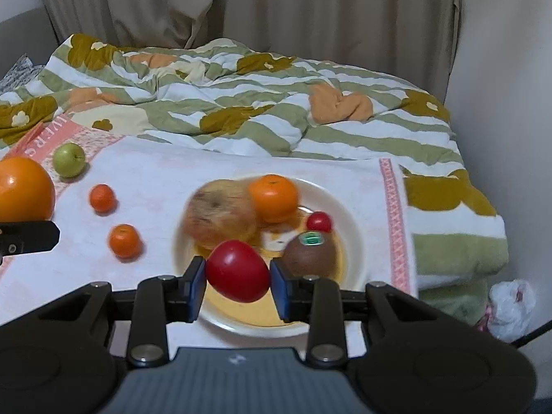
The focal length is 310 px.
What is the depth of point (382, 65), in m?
1.298
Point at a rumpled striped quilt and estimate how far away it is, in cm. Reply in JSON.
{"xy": [233, 103], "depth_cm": 96.6}
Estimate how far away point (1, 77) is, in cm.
114.4
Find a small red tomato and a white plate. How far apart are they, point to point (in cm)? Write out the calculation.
Small red tomato: at (319, 221), depth ≈ 32.0 cm
White plate: at (351, 222), depth ≈ 31.7 cm
Offset across the image ≈ 3.6 cm
Depth offset = 32.0 - 31.7 = 0.3 cm
Distance = √(offset across the image² + depth offset²) = √(3.6² + 0.3²) = 3.6 cm
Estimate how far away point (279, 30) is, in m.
1.348
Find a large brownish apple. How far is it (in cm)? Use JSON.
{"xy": [220, 218], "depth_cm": 28.2}
